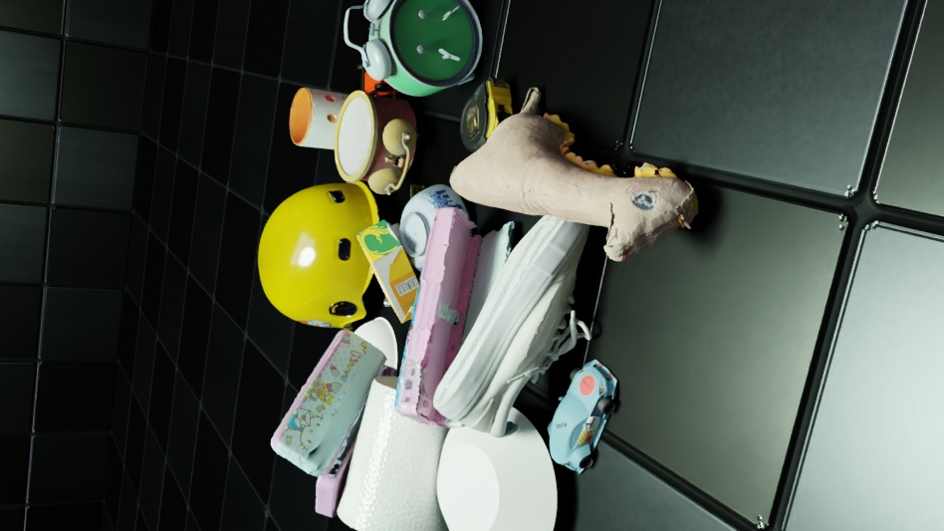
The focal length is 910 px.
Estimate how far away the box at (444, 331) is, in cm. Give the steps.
Edges: (461, 208), (418, 421)
Actual size parallel to the image plane ≈ 23.1 cm
Size in the image = √((461 - 418)² + (421 - 208)²) = 217 px
Distance = focal length × actual size / size in the image = 910 × 23.1 / 217 = 96.9 cm
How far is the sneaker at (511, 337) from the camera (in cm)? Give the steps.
Edges: (580, 223), (473, 428)
Actual size parallel to the image plane ≈ 22.3 cm
Size in the image = √((580 - 473)² + (428 - 223)²) = 231 px
Distance = focal length × actual size / size in the image = 910 × 22.3 / 231 = 87.8 cm
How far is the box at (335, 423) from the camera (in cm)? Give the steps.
Edges: (384, 352), (315, 512)
Actual size parallel to the image plane ≈ 21.3 cm
Size in the image = √((384 - 315)² + (512 - 352)²) = 174 px
Distance = focal length × actual size / size in the image = 910 × 21.3 / 174 = 111.4 cm
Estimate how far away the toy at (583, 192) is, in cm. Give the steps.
Edges: (509, 116), (689, 227)
Actual size parallel to the image plane ≈ 19.3 cm
Size in the image = √((689 - 509)² + (227 - 116)²) = 211 px
Distance = focal length × actual size / size in the image = 910 × 19.3 / 211 = 83.2 cm
